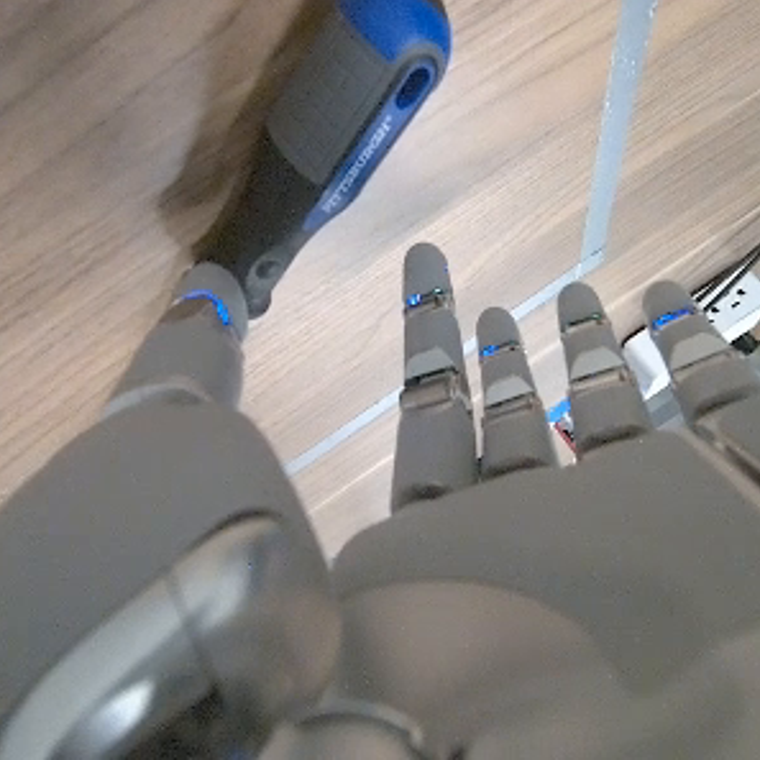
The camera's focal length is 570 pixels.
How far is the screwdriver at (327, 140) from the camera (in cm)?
15.7
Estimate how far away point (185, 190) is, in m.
0.18
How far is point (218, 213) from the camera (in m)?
0.19
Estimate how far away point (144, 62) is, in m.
0.14
